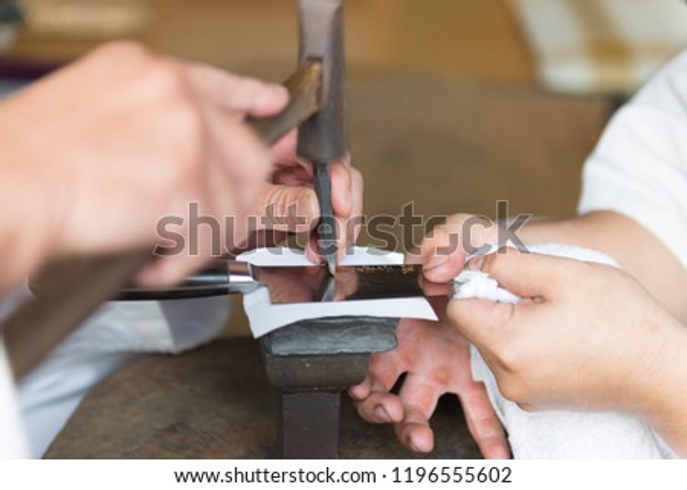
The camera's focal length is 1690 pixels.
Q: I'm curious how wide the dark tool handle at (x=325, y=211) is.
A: 9 mm
